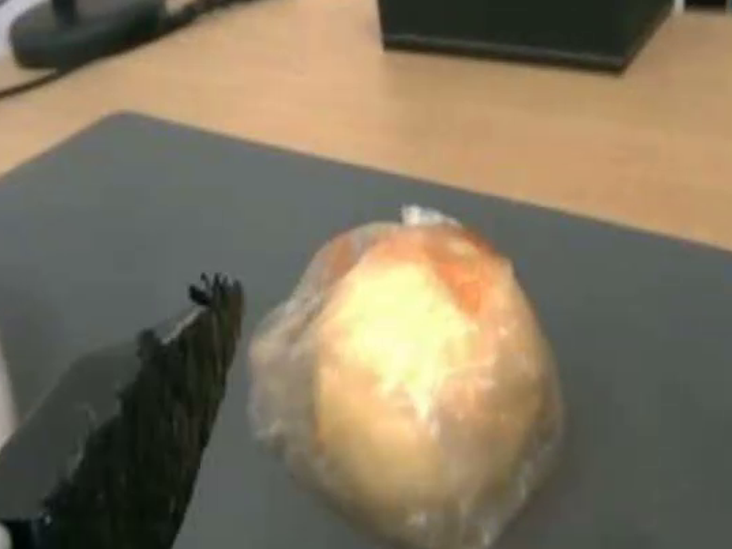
[request] Depth estimate for the bun at pixel <421, 386>, please. (Unit: centimetres) Leave out the unit.
[reply] 17.6
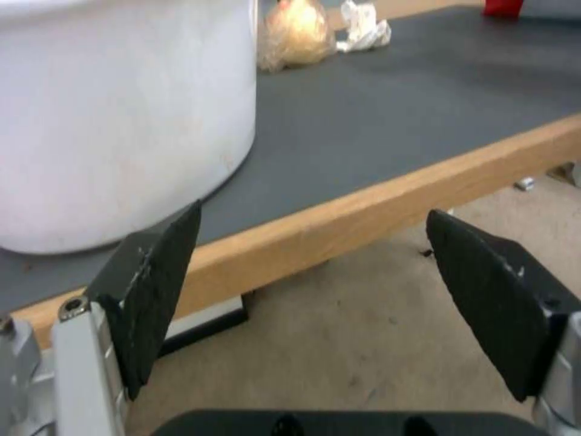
[request] Depth estimate for the spot at <534, 57>, please. (Unit: centimetres) Leave out the unit.
[reply] 31.9
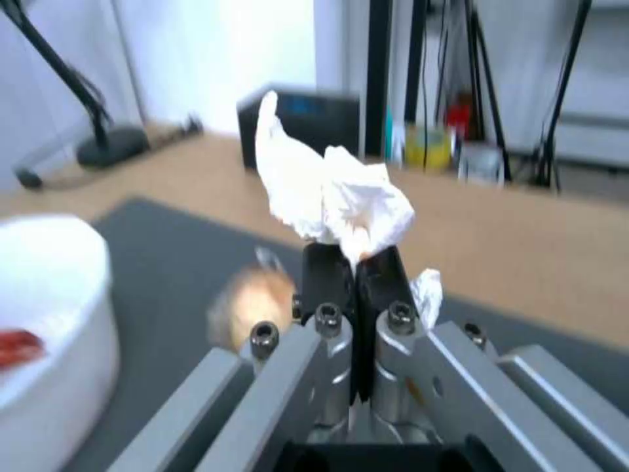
[request] Depth estimate for the crumpled white tissue at pixel <334, 196>, please. (Unit: centimetres) Leave out the unit.
[reply] 11.6
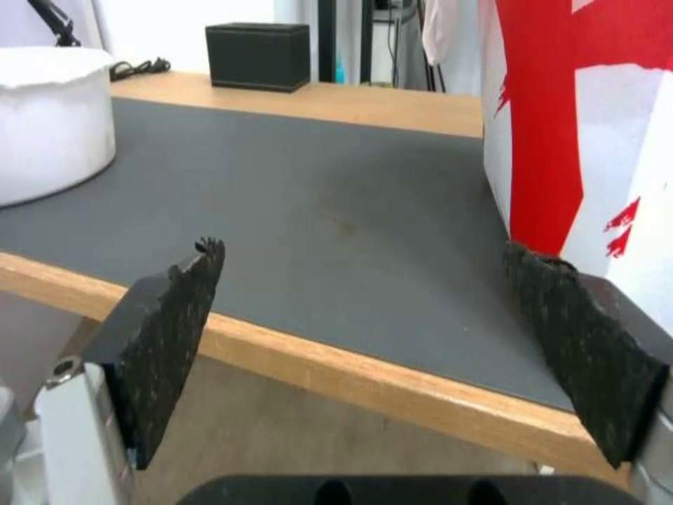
[request] Depth estimate for the mat at pixel <315, 190>, please. (Unit: centimetres) Leave out the unit.
[reply] 38.3
